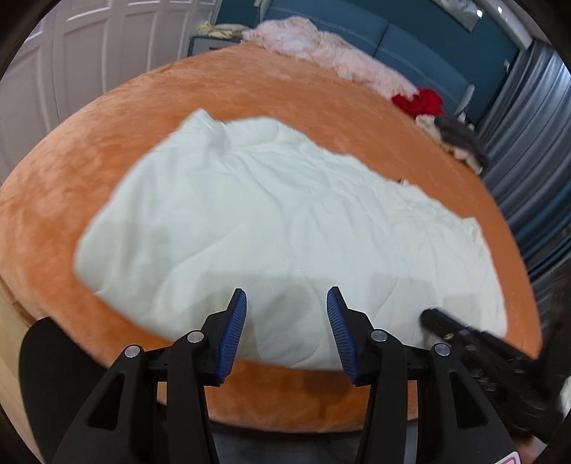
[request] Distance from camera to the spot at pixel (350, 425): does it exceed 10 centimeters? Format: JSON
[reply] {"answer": true}
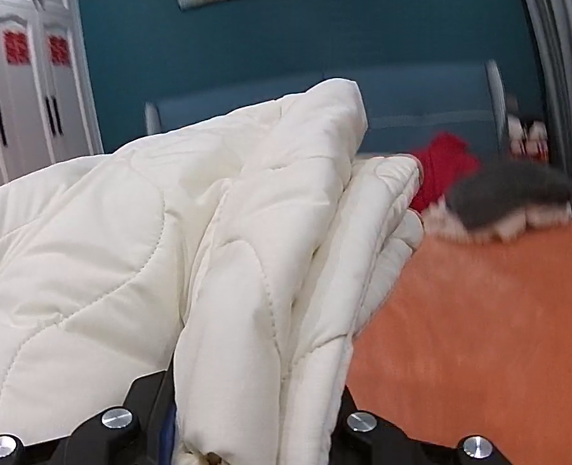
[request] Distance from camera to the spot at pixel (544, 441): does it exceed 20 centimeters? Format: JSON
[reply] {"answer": true}
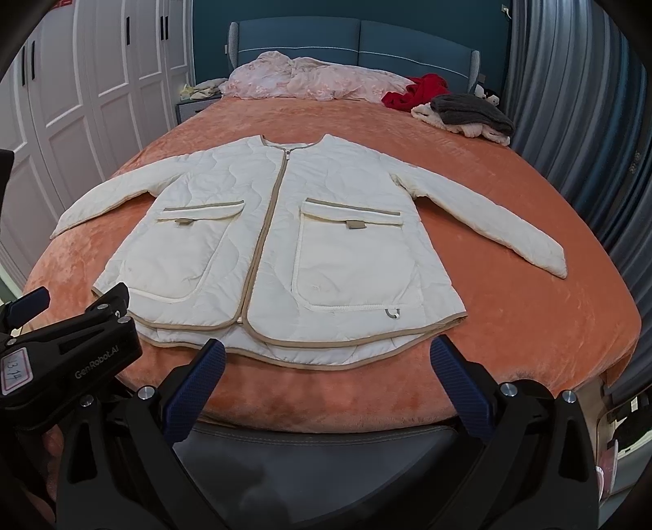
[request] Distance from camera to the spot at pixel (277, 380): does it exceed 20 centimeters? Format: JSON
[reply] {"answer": true}
